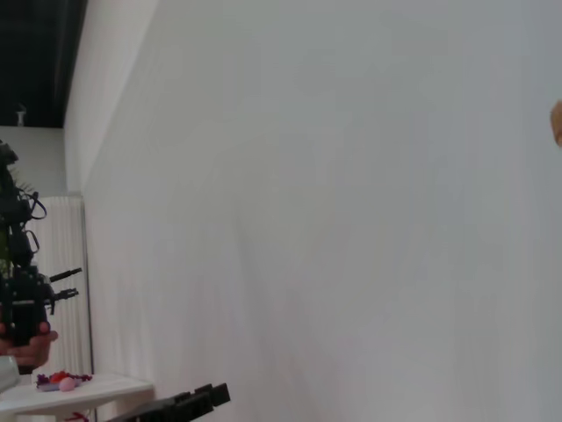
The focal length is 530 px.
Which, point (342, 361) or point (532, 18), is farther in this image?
point (342, 361)

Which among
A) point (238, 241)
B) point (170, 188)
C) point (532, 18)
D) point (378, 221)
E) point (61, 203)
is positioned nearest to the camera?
point (532, 18)

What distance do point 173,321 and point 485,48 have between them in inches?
47.44

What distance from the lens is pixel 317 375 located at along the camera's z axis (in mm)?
848

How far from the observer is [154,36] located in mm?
1643

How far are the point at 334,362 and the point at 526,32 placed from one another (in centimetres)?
51.8

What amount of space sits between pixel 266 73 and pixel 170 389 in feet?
3.290

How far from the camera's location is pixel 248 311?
1.070 meters

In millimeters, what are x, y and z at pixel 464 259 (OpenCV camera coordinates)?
(193, 52, 582)

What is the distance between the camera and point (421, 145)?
25.04 inches

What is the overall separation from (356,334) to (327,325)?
7.4 centimetres

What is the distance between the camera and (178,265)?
57.95 inches

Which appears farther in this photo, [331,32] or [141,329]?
[141,329]

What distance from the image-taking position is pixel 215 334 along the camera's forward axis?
123.6 centimetres

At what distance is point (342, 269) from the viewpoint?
78.1 centimetres

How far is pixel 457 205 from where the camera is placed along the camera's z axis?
0.589 m

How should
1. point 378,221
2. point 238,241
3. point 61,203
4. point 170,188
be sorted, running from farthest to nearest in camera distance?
point 61,203 → point 170,188 → point 238,241 → point 378,221

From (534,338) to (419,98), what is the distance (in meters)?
0.297

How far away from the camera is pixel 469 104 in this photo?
573 mm

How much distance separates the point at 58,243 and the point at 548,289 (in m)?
3.246

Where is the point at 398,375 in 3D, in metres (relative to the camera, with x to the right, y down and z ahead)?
(0.141, 0.207, 0.677)

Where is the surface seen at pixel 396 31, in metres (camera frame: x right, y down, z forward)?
(0.137, -0.226, 0.670)

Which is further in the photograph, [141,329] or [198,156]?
[141,329]
